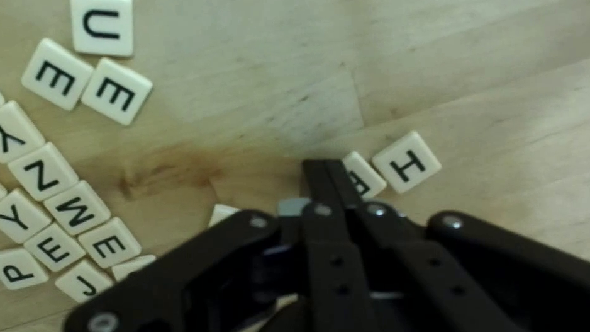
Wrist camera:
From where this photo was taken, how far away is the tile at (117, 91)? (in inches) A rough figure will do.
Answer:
6 in
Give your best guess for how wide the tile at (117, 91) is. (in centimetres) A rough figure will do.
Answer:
2 cm
